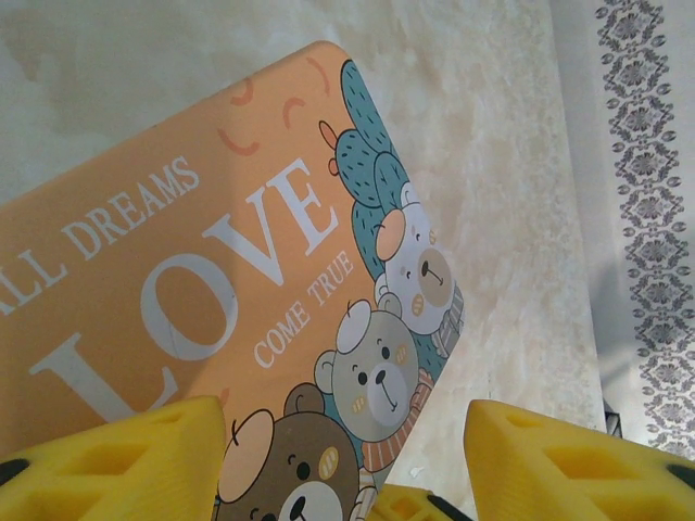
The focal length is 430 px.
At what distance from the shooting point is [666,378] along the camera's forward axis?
1.977 feet

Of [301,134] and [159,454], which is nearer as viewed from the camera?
[159,454]

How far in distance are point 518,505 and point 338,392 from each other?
0.068 metres

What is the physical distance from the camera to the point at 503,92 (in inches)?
16.52

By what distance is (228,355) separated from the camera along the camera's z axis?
0.342 ft

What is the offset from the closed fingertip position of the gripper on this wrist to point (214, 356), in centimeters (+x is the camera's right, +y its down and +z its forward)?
(-3.1, -1.2, 0.8)

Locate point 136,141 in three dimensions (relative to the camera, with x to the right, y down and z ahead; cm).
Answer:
(-4.5, -2.7, 9.4)

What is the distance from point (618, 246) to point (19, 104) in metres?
0.689

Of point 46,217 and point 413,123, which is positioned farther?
point 413,123

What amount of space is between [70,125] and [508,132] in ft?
1.274

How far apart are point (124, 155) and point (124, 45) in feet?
0.326

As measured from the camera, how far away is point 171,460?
0.220 ft

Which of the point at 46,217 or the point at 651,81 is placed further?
the point at 651,81

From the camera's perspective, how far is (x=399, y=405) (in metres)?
0.151

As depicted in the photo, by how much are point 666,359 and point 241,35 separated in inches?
27.14

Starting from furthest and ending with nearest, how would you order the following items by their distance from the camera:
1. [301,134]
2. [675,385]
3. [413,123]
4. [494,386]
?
1. [675,385]
2. [494,386]
3. [413,123]
4. [301,134]

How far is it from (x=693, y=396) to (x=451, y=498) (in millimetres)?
497

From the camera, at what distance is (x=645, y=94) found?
0.551 meters

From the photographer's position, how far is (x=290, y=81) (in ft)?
0.415

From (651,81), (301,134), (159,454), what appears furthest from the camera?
(651,81)

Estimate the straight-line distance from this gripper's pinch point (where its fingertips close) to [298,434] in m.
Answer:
0.028

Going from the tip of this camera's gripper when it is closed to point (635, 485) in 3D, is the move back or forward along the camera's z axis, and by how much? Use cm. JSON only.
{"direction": "back", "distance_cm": 3.5}

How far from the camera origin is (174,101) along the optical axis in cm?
17.5

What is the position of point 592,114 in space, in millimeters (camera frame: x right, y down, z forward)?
(350, -208, 588)

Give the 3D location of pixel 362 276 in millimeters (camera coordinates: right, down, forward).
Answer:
(7, 4, 141)

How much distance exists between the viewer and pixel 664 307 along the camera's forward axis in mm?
587

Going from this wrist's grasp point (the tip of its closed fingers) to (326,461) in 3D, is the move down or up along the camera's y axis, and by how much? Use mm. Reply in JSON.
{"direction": "down", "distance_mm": 23}
